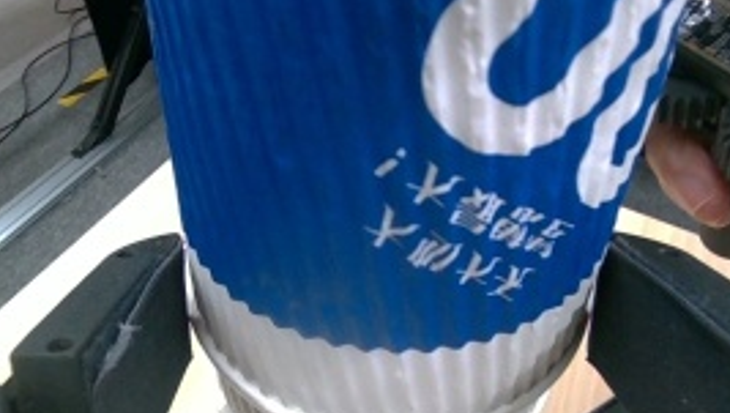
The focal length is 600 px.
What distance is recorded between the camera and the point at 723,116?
0.486 ft

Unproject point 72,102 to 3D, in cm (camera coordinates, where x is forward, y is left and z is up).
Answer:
(161.9, 81.5, 28.9)

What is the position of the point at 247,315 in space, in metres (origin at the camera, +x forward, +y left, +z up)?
(0.068, 0.014, -0.013)

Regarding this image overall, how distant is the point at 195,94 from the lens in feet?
0.179

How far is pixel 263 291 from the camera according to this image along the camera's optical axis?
2.53 inches

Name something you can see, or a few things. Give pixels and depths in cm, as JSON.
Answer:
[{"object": "blue-and-white cup", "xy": [397, 121], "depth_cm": 4.9}]

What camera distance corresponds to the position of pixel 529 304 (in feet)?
0.217

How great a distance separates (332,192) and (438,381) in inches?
1.17

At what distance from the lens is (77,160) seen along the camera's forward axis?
145.8 centimetres

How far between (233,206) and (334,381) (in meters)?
0.025

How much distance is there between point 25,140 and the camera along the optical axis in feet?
4.927

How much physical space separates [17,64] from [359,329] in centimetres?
201.0

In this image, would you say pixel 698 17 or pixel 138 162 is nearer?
pixel 698 17

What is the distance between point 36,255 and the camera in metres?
1.250

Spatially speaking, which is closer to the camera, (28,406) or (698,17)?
(28,406)

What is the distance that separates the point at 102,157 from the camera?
1.481 meters

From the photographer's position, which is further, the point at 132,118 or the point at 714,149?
the point at 132,118

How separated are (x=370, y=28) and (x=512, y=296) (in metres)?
0.034
